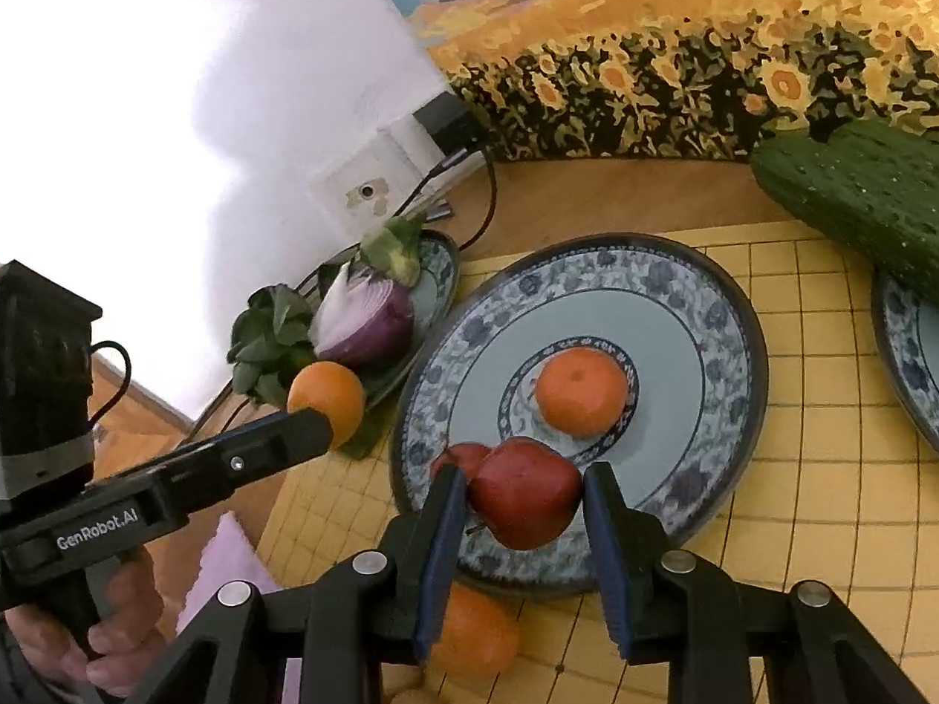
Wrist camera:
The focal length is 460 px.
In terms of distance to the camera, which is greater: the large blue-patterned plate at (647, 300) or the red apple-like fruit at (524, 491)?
The large blue-patterned plate
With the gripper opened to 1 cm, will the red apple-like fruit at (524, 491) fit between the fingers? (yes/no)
No
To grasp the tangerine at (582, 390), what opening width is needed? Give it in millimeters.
Approximately 34 mm
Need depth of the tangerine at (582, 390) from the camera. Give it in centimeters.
Approximately 16.6 cm
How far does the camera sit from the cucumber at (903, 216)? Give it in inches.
Approximately 4.5 in
